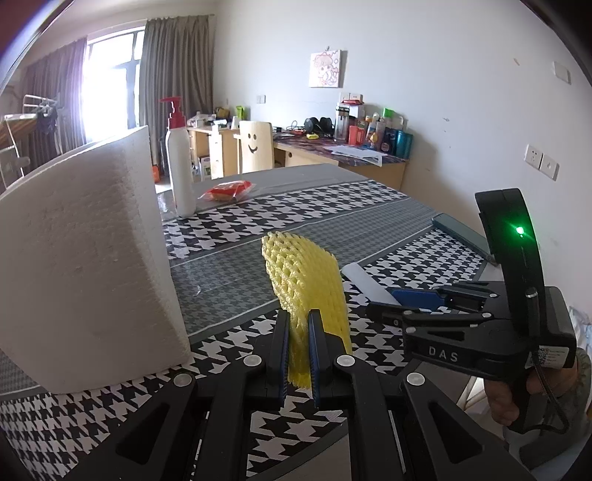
(1) Could you check which is nearer to the camera, the red packet at (228, 189) or the white pump bottle at (180, 163)?
Solution: The white pump bottle
(2) Could you check which is nearer to the camera, the spot at pixel (204, 123) or the houndstooth bench at (333, 211)?
Solution: The houndstooth bench at (333, 211)
(3) Could you check which is nearer to the camera, the spot at pixel (272, 380) or the spot at pixel (404, 107)?
Solution: The spot at pixel (272, 380)
(4) Could you check which is nearer to the camera, the spot at pixel (434, 294) or the spot at pixel (441, 253)?
Solution: The spot at pixel (434, 294)
(5) Could you check which is nearer to the camera, the spot at pixel (266, 352) or the spot at pixel (358, 77)?
Solution: The spot at pixel (266, 352)
(6) I'd like to know the distance between the white pump bottle at (180, 163) and the red packet at (228, 189).
Solution: 11.0 cm
(7) Quick check: how far is the spot at pixel (272, 380) from the houndstooth bench at (333, 211)?
Solution: 34.3 cm
